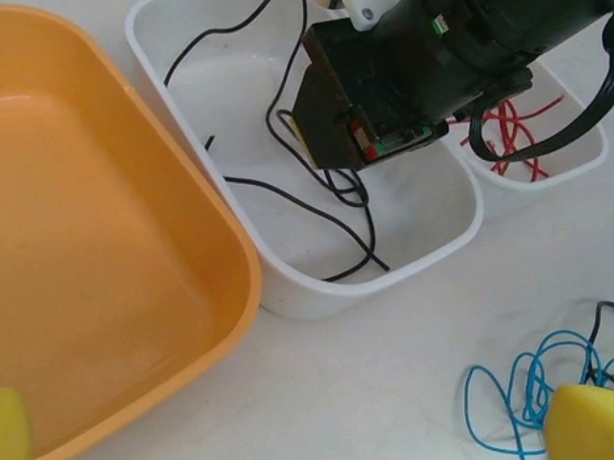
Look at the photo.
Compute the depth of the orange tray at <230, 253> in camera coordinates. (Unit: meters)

Roughly 0.259 meters from the viewpoint.

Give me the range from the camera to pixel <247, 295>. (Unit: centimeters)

Around 24.0 centimeters.

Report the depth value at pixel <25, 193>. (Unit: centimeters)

29.1 centimeters or so.

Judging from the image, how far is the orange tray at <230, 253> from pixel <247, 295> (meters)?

Straight line: 0.029 meters.

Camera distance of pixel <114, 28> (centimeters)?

39.5 centimeters, roughly.

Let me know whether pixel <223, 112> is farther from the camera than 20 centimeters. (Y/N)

Y

